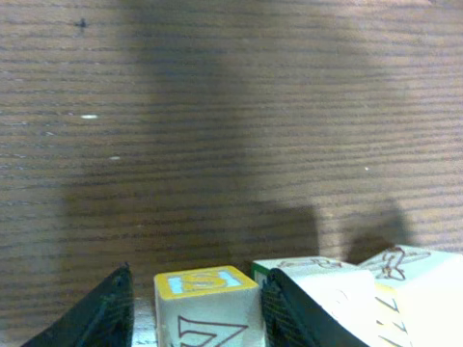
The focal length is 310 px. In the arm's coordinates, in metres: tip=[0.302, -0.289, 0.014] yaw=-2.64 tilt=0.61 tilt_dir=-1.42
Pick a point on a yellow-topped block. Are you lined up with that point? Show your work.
Yellow-topped block: at (206, 301)
Spot straight below the gripper: (196, 284)
Error right in the image ~ 0.000 m
Error up in the image ~ -0.001 m
Image right, in the arm's axes = (cos(yaw), sin(yaw)) = (cos(-2.64), sin(-2.64)) = (-0.877, -0.481)
Image up, in the arm's axes = (-sin(yaw), cos(yaw)) = (0.481, -0.877)
Move = error right * image right + error up * image up = 0.000 * (-0.877, -0.481) + (-0.001) * (0.481, -0.877) = (0.000, 0.001) m
New position = tip + move = (0.302, -0.289) + (0.000, 0.001) = (0.302, -0.288) m
Length of the move = sqrt(0.000**2 + 0.001**2) = 0.001 m
Lined up (within 0.02 m)? 0.001 < 0.02, so yes
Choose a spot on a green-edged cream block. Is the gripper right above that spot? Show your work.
Green-edged cream block: at (312, 283)
Spot straight below the gripper: (196, 284)
Error right in the image ~ 0.034 m
Error up in the image ~ 0.001 m
Image right, in the arm's axes = (cos(yaw), sin(yaw)) = (cos(-2.64), sin(-2.64)) = (-0.877, -0.481)
Image up, in the arm's axes = (-sin(yaw), cos(yaw)) = (0.481, -0.877)
Move = error right * image right + error up * image up = 0.034 * (-0.877, -0.481) + 0.001 * (0.481, -0.877) = (-0.029, -0.017) m
New position = tip + move = (0.302, -0.289) + (-0.029, -0.017) = (0.273, -0.306) m
Length of the move = sqrt((-0.029)**2 + (-0.017)**2) = 0.034 m
Lined up (within 0.02 m)? 0.034 >= 0.02, so no
